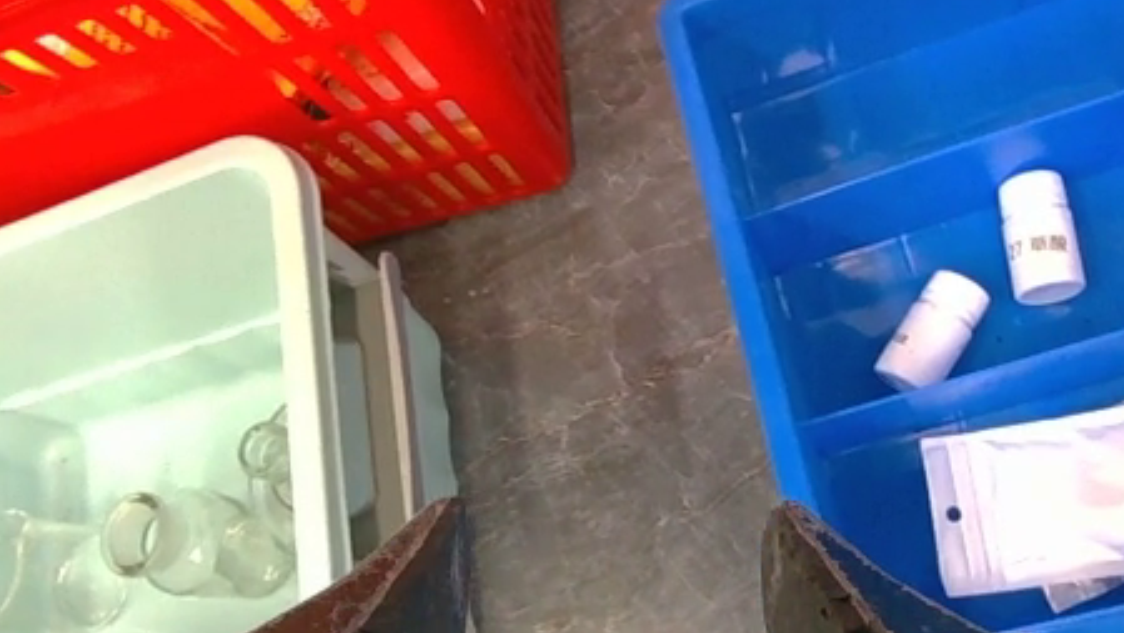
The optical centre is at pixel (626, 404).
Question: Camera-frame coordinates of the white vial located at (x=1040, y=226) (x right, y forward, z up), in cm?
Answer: (15.3, 36.2, 6.6)

